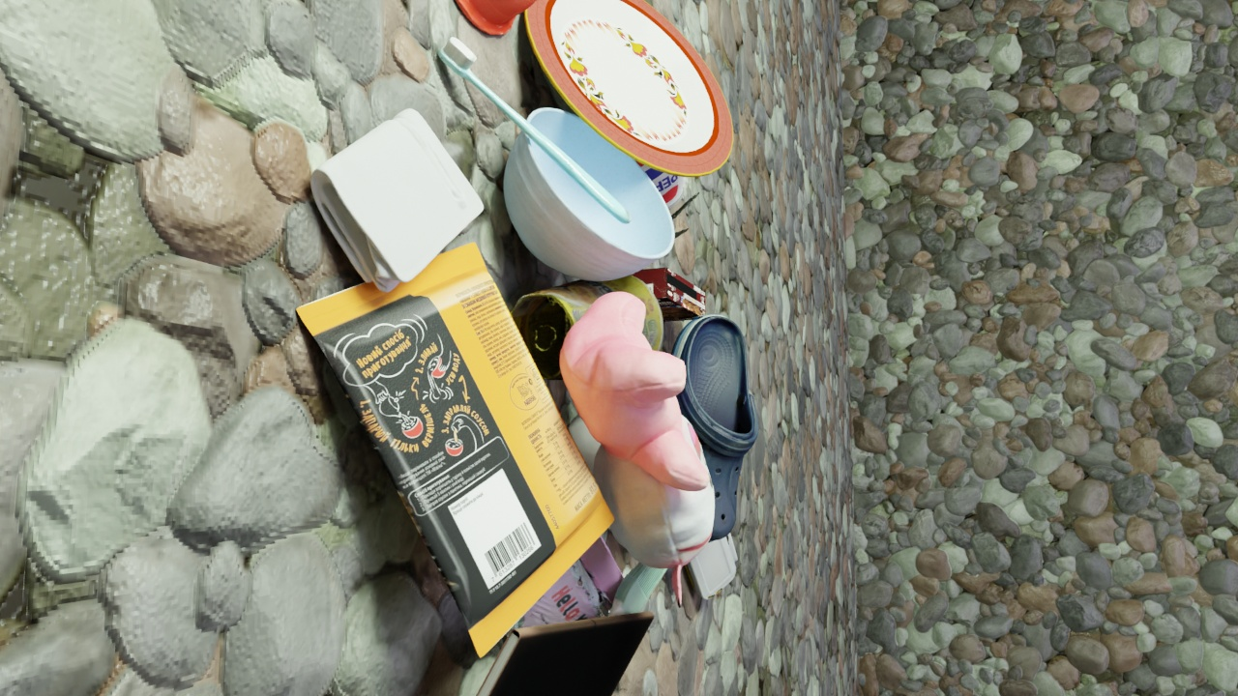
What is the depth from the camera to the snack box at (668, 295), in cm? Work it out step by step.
Edge pixels: (656, 268), (691, 319)
Physical span parallel to the image plane ≈ 6.9 cm
Span in the image = √((691 − 656)² + (319 − 268)²) = 62 px
Focal length ≈ 890 px
Distance from the camera = focal length × physical span / span in the image = 890 × 6.9 / 62 = 99.0 cm
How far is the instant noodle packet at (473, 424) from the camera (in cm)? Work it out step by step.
Edge pixels: (340, 290), (515, 625)
Physical span parallel to the image plane ≈ 23.7 cm
Span in the image = √((515 − 340)² + (625 − 290)²) = 378 px
Distance from the camera = focal length × physical span / span in the image = 890 × 23.7 / 378 = 55.8 cm
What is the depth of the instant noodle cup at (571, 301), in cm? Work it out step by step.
Edge pixels: (524, 343), (657, 301)
Physical span parallel to the image plane ≈ 11.3 cm
Span in the image = √((657 − 524)² + (343 − 301)²) = 139 px
Distance from the camera = focal length × physical span / span in the image = 890 × 11.3 / 139 = 72.4 cm
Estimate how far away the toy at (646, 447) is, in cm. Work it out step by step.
Edge pixels: (604, 294), (680, 602)
Physical span parallel to the image plane ≈ 23.3 cm
Span in the image = √((680 − 604)² + (602 − 294)²) = 317 px
Distance from the camera = focal length × physical span / span in the image = 890 × 23.3 / 317 = 65.4 cm
